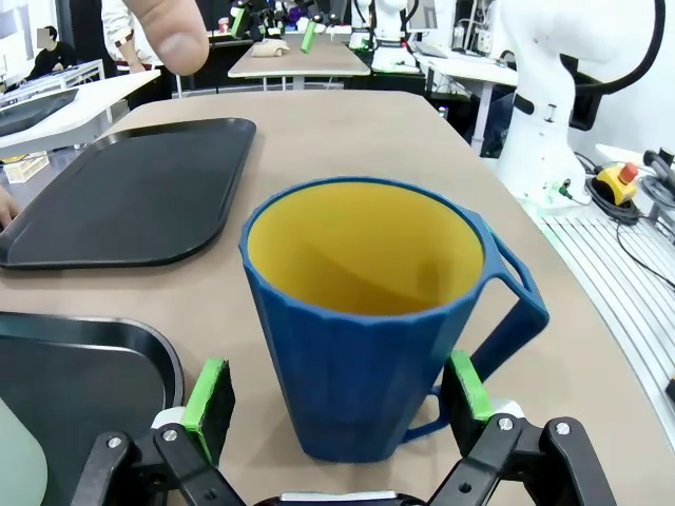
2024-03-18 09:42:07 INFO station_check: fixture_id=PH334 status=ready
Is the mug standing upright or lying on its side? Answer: The mug is standing upright.
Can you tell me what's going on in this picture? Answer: A gripper with green-tipped jaws is positioned at a blue mug with a yellow inside, on a tan table with black trays, with robot arms and other tables in the background.
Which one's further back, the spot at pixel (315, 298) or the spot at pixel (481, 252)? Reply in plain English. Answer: It's the spot at pixel (315, 298).
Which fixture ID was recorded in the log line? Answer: PH334
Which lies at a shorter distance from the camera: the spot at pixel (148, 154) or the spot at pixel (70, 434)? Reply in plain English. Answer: The spot at pixel (70, 434) is closer to the camera.
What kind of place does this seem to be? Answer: A robotics lab or workshop
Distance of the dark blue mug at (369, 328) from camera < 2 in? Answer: no
